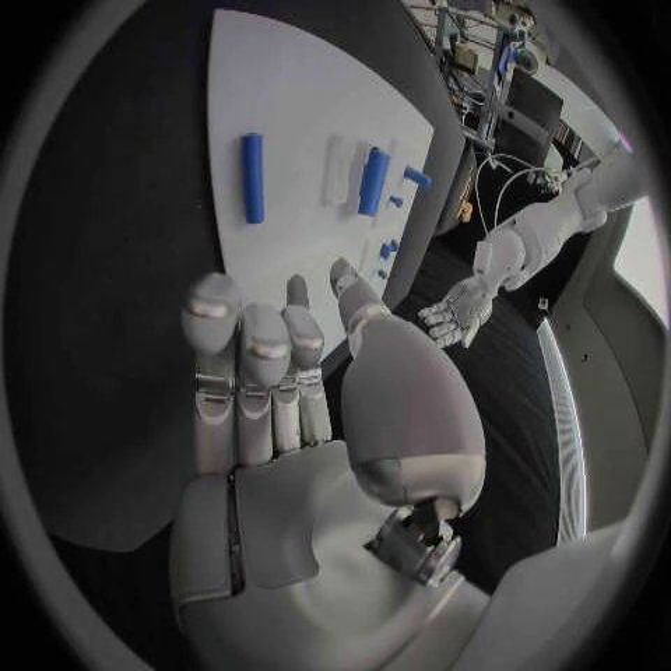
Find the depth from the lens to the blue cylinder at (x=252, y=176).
Roughly 9.8cm.
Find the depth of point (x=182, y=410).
Roughly 16.8cm.
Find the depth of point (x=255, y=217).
Roughly 11.4cm.
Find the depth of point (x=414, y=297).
Roughly 136.6cm.
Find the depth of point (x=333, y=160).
Roughly 15.1cm.
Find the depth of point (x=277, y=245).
Roughly 16.5cm.
